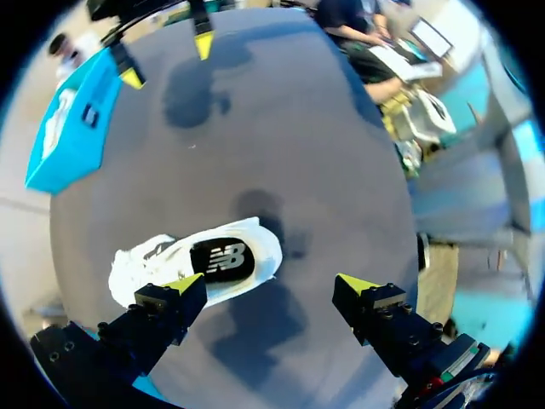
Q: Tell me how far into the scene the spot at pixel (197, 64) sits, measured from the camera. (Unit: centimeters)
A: The depth is 30.4cm.
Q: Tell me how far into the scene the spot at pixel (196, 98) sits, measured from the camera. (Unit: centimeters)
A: The depth is 28.9cm.
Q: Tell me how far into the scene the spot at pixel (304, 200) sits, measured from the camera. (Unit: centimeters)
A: The depth is 27.7cm.
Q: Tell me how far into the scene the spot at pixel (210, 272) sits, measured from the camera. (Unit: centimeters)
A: The depth is 21.4cm.
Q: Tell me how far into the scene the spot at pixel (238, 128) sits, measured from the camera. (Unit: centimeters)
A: The depth is 28.5cm.
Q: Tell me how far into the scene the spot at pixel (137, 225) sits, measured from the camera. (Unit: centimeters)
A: The depth is 24.9cm.
